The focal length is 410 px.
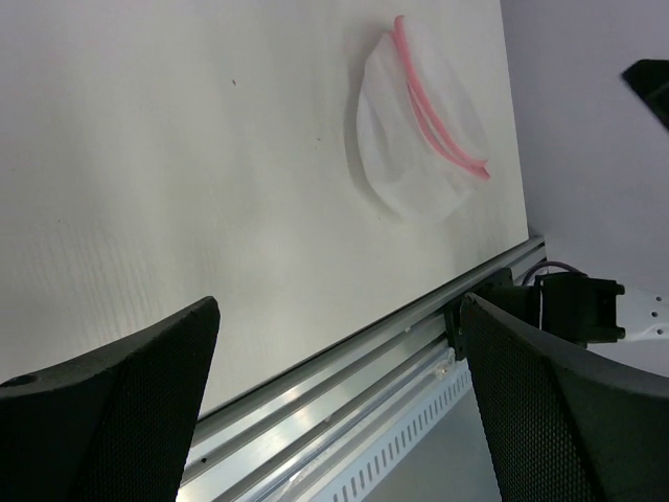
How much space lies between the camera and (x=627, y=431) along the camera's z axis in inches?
2.46

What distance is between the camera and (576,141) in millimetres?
689

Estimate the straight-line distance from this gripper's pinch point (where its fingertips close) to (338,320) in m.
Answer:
0.200

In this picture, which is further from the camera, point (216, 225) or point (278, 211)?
point (278, 211)

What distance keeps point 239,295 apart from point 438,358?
26.9 centimetres

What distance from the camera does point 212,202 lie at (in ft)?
0.860

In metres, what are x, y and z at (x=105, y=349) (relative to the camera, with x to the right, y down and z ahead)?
(-0.055, 0.023, 0.095)

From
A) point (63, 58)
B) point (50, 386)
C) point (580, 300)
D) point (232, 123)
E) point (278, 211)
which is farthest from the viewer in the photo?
point (580, 300)

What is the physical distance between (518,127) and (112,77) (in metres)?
0.700

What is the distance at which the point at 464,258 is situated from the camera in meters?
0.523

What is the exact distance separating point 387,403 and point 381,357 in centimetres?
4.5

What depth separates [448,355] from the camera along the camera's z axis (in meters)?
0.471

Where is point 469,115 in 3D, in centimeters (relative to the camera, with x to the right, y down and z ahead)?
(17.2, -18.2, 54.1)

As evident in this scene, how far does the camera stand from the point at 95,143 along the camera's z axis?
21.3 centimetres

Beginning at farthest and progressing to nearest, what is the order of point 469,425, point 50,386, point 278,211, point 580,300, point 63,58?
1. point 469,425
2. point 580,300
3. point 278,211
4. point 63,58
5. point 50,386

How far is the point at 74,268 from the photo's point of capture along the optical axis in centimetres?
20.4

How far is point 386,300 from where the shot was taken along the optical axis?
396 mm

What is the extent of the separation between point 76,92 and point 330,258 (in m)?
0.204

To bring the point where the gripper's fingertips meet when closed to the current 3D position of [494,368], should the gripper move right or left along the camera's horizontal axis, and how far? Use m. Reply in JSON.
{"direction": "right", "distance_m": 0.046}

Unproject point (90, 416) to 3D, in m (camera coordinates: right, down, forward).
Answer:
(-0.045, 0.030, 0.073)

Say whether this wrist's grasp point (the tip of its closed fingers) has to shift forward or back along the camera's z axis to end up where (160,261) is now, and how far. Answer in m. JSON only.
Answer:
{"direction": "forward", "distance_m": 0.087}

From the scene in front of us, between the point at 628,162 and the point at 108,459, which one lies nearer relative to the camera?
the point at 108,459

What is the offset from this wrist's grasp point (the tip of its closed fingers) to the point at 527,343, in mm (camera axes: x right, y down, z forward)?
(47, 3, -51)

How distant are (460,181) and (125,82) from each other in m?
0.400

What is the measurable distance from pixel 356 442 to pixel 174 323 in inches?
11.28

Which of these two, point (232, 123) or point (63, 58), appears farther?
point (232, 123)

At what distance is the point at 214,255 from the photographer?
26.2 centimetres
